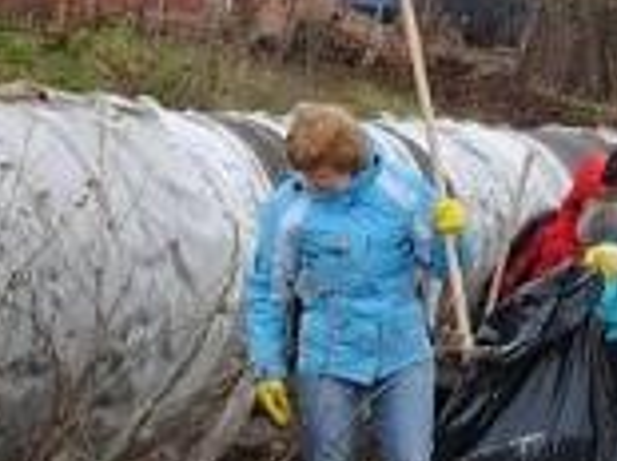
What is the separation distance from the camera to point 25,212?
6.11 m

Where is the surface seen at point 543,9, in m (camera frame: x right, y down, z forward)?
(3.17, -2.98, 30.71)

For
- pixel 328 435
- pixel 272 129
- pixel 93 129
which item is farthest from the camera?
pixel 272 129

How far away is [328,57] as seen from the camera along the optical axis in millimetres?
22373

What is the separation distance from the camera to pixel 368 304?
5823 mm

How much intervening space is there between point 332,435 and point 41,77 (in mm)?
8355

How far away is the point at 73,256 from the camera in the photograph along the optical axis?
6.30 meters

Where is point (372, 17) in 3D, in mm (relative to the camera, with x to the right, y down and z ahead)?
(742, -2472, 26498)

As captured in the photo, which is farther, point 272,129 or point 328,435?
point 272,129

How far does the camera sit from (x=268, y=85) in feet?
54.9

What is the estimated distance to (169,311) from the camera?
22.3 ft

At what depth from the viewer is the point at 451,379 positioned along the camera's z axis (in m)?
7.03

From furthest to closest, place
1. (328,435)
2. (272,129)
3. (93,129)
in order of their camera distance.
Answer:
(272,129) > (93,129) > (328,435)

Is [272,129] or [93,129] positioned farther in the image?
[272,129]

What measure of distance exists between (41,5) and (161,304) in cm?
1216

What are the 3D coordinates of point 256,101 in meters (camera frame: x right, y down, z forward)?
(-0.35, -0.88, 15.61)

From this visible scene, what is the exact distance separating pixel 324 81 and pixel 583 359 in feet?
47.9

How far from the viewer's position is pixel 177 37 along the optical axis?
17.3 metres

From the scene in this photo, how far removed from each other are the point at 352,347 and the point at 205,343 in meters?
1.27

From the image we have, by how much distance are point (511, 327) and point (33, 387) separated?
1284 millimetres

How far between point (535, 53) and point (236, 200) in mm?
23018

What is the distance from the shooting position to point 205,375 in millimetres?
7083
